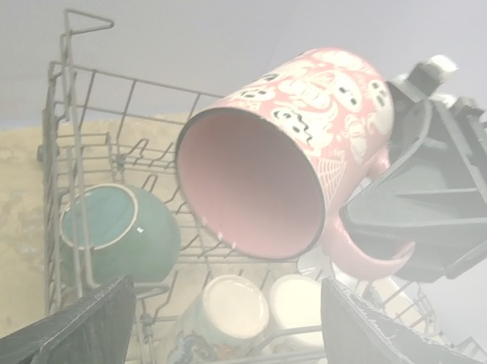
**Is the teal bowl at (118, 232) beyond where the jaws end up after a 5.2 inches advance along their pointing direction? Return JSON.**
{"answer": true}

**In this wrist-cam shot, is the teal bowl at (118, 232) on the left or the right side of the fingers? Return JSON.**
{"answer": "left"}

